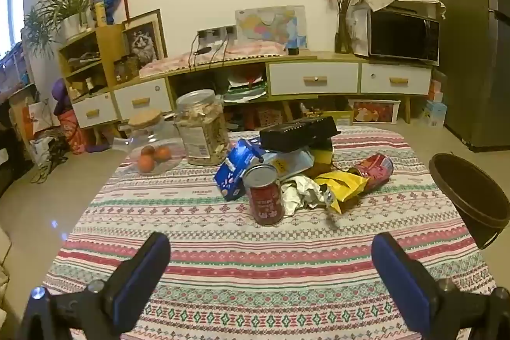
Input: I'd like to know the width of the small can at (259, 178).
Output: Close to 4.5 centimetres.
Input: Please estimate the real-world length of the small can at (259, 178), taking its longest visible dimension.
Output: It comes to about 9.3 centimetres.
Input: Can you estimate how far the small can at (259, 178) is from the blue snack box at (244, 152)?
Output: About 7.8 centimetres.
